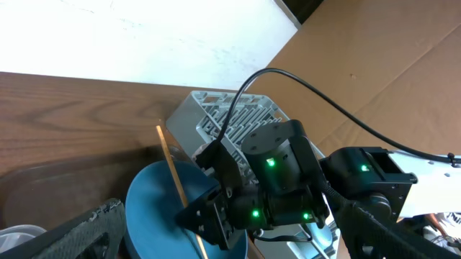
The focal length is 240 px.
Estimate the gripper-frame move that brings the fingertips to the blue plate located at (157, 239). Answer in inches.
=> 4.1 inches to the left, 8.4 inches down and 6.1 inches forward to reach the blue plate.
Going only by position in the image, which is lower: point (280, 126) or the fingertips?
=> The fingertips are lower in the image.
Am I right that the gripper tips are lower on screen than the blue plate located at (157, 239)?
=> No.
